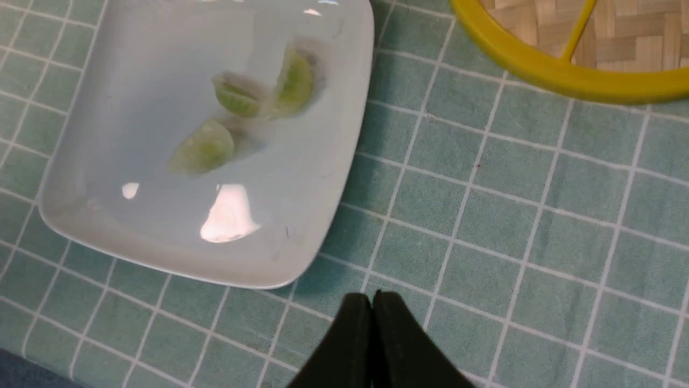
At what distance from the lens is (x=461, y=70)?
0.356 meters

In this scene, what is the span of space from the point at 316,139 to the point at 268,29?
0.103 meters

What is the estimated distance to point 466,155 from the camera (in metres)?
0.342

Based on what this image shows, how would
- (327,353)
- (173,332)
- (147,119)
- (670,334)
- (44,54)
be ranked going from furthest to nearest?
(44,54)
(147,119)
(173,332)
(670,334)
(327,353)

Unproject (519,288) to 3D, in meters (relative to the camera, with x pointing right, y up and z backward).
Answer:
(0.106, -0.055, -0.317)

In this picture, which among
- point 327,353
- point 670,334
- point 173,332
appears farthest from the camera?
point 173,332

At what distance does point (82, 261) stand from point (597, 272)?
37.7cm

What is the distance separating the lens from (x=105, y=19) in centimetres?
40.6

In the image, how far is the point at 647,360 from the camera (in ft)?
0.963

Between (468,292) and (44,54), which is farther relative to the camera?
(44,54)

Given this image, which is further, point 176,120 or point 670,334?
point 176,120

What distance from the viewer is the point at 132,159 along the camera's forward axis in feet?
1.288

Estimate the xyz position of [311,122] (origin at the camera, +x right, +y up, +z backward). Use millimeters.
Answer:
(-33, 61, -368)

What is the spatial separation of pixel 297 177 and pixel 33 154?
24.1 centimetres

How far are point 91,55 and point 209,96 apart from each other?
10.9cm

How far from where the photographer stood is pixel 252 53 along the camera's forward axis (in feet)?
1.279

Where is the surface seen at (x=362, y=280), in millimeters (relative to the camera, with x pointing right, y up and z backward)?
(5, -54, -339)

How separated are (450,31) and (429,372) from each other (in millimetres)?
329

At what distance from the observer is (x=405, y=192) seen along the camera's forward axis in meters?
0.345

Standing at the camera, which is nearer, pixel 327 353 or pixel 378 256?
pixel 327 353

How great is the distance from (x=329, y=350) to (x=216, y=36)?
36.7 cm

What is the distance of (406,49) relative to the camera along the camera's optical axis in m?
0.367

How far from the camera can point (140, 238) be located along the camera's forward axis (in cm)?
37.7
